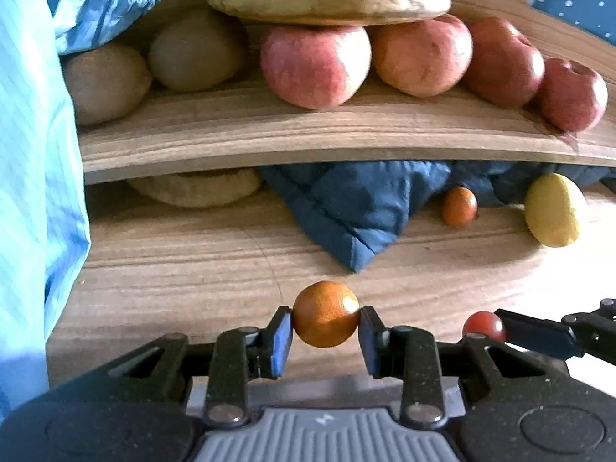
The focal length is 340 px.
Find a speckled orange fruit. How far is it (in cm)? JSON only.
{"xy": [325, 313], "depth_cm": 13.7}
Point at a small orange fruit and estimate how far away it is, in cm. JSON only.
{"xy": [459, 202], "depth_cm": 22.4}
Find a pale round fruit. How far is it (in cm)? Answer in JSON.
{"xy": [556, 208], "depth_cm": 21.1}
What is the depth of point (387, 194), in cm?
20.5
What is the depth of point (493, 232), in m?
0.24
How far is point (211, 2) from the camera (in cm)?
14.9
